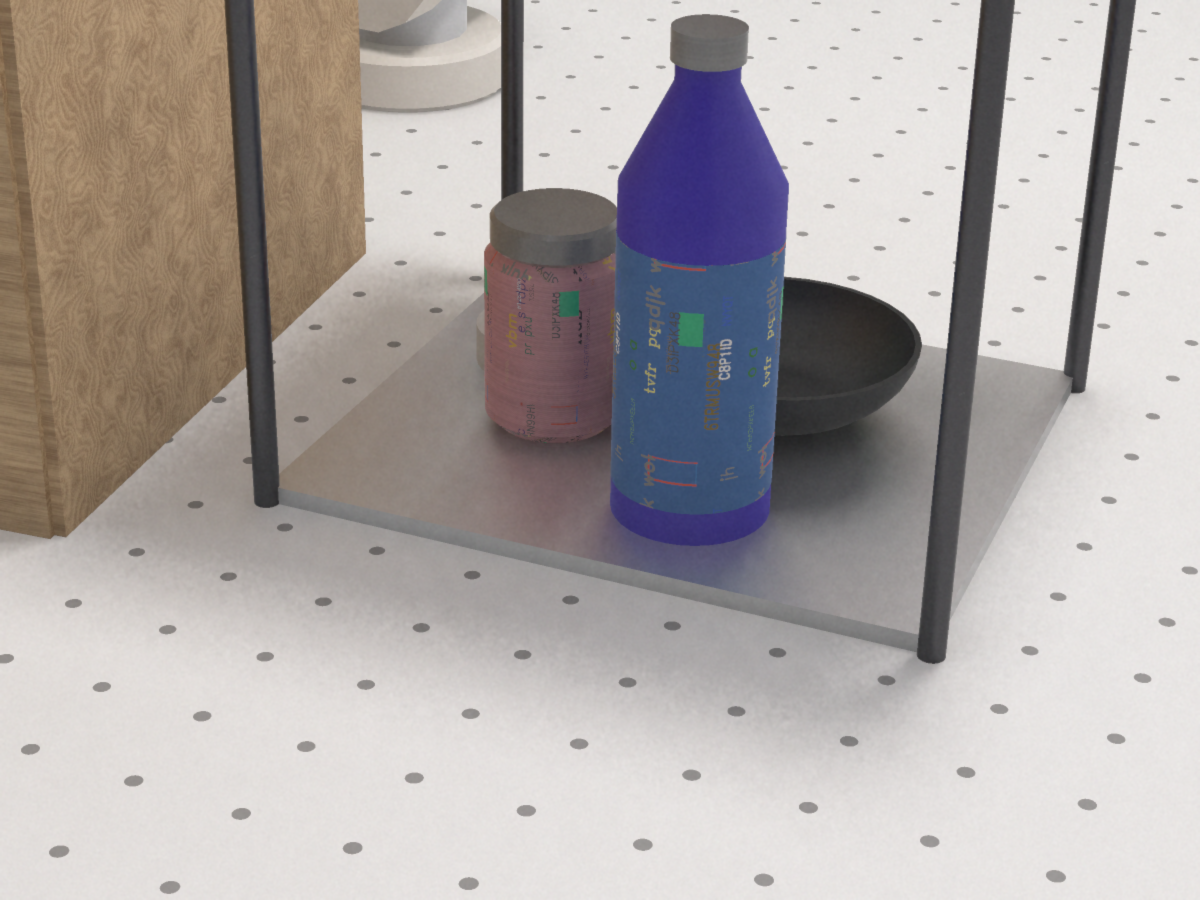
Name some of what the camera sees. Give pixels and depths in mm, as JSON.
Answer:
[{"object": "jar", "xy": [550, 314], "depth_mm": 1002}]

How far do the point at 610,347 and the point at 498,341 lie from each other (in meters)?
0.049

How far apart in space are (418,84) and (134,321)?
0.462m

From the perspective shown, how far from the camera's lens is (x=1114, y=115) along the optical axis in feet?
3.424

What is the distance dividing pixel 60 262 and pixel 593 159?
0.495m

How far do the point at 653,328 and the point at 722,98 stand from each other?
95mm

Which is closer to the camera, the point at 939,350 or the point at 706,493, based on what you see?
the point at 706,493

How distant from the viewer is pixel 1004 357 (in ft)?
3.750

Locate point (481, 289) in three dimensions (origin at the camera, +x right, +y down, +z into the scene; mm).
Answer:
(-61, -83, 1203)

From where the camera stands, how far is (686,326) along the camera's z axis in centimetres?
91.4

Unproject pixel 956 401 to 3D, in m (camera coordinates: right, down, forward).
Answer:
(0.130, -0.018, 0.848)

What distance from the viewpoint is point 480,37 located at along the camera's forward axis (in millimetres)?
1454

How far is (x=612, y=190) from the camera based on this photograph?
1.326 m

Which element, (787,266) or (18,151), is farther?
(787,266)

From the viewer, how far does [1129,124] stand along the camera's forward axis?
56.62 inches

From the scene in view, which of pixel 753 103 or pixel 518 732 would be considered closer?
pixel 518 732

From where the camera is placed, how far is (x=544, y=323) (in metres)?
1.004

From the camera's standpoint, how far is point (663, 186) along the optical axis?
89.6cm
